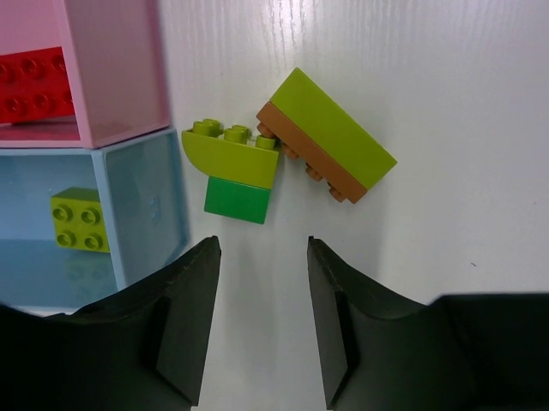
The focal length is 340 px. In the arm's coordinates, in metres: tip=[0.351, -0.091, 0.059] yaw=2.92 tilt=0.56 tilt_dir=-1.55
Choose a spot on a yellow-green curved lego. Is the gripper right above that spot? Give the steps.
Yellow-green curved lego: pixel (300, 98)
Where the gripper would land: (279, 208)
Gap right in the picture ≈ 0.015 m
Gap up in the picture ≈ 0.063 m
Picture right, in the arm's axes = (cos(yaw), sin(yaw)) = (cos(2.92), sin(2.92)) = (-0.976, 0.220)
Picture up, in the arm's axes = (-sin(yaw), cos(yaw)) = (-0.220, -0.976)
Move = gap right · picture right + gap up · picture up = 0.015 · (-0.976, 0.220) + 0.063 · (-0.220, -0.976) = (-0.028, -0.058) m
New position = tip + move = (0.351, -0.091) + (-0.028, -0.058) = (0.323, -0.149) m
Length of the move = √((-0.028)² + (-0.058)²) = 0.064 m
Lined up (within 0.02 m)? 0.064 ≥ 0.02, so no
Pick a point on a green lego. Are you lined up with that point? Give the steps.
Green lego: pixel (77, 213)
Where the gripper would land: (279, 208)
Gap right in the picture ≈ -0.109 m
Gap up in the picture ≈ 0.002 m
Picture right, in the arm's axes = (cos(yaw), sin(yaw)) = (cos(2.92), sin(2.92)) = (-0.976, 0.220)
Picture up, in the arm's axes = (-sin(yaw), cos(yaw)) = (-0.220, -0.976)
Move = gap right · picture right + gap up · picture up = -0.109 · (-0.976, 0.220) + 0.002 · (-0.220, -0.976) = (0.106, -0.026) m
New position = tip + move = (0.351, -0.091) + (0.106, -0.026) = (0.457, -0.117) m
Length of the move = √(0.106² + (-0.026)²) = 0.109 m
Lined up (within 0.02 m)? 0.109 ≥ 0.02, so no
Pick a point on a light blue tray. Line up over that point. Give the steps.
Light blue tray: pixel (134, 173)
Where the gripper would land: (279, 208)
Gap right in the picture ≈ -0.057 m
Gap up in the picture ≈ 0.031 m
Picture right, in the arm's axes = (cos(yaw), sin(yaw)) = (cos(2.92), sin(2.92)) = (-0.976, 0.220)
Picture up, in the arm's axes = (-sin(yaw), cos(yaw)) = (-0.220, -0.976)
Move = gap right · picture right + gap up · picture up = -0.057 · (-0.976, 0.220) + 0.031 · (-0.220, -0.976) = (0.049, -0.043) m
New position = tip + move = (0.351, -0.091) + (0.049, -0.043) = (0.400, -0.134) m
Length of the move = √(0.049² + (-0.043)²) = 0.065 m
Already lined up (within 0.02 m)? 0.065 ≥ 0.02, so no
